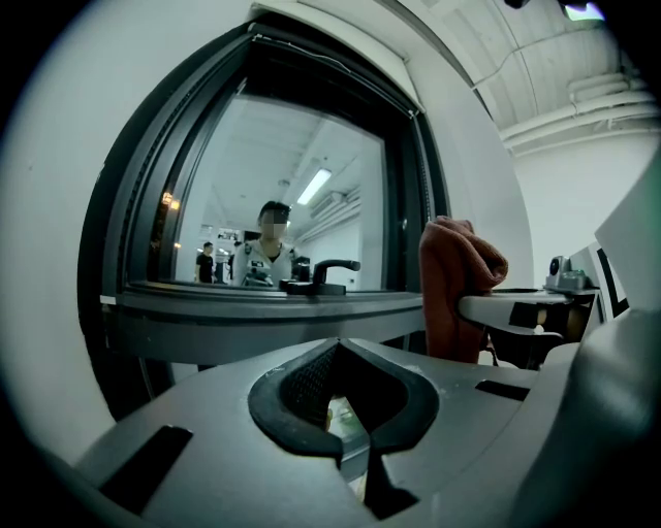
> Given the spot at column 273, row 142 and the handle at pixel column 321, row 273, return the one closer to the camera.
The handle at pixel column 321, row 273
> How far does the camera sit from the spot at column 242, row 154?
1.90 m
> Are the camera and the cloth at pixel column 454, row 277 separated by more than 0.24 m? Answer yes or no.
No
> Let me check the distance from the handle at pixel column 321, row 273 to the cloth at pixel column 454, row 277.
0.22 m
